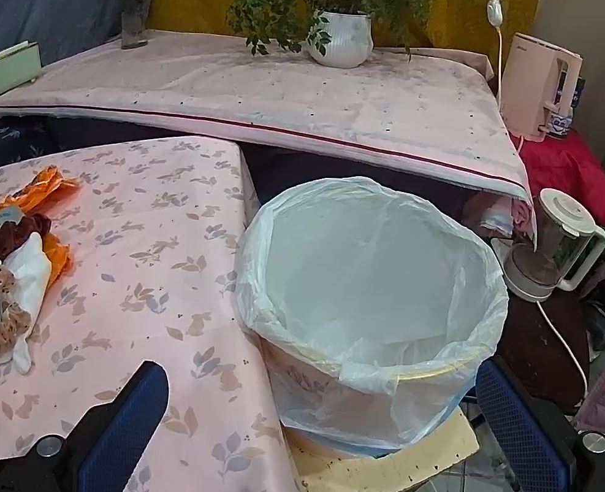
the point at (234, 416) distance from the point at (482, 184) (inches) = 17
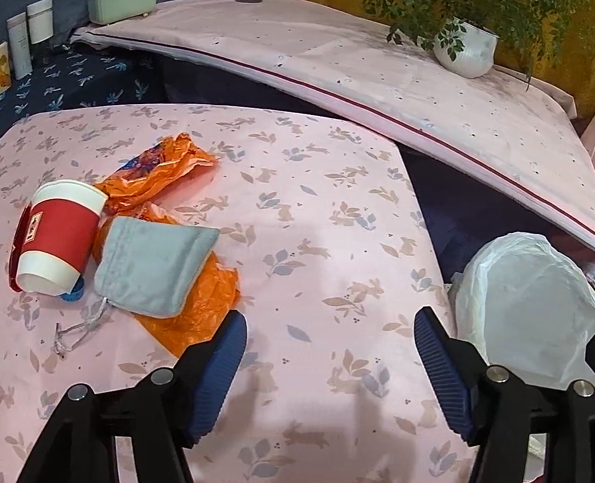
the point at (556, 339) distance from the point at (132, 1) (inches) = 46
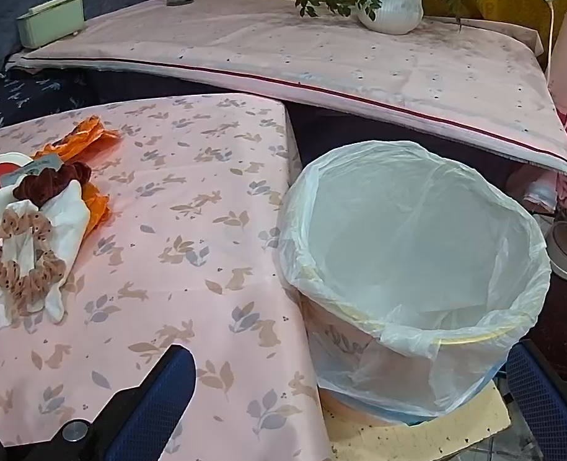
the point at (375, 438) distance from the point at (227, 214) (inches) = 13
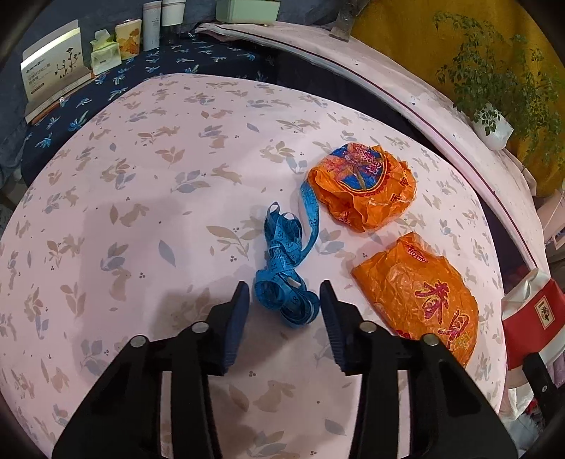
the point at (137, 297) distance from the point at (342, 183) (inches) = 7
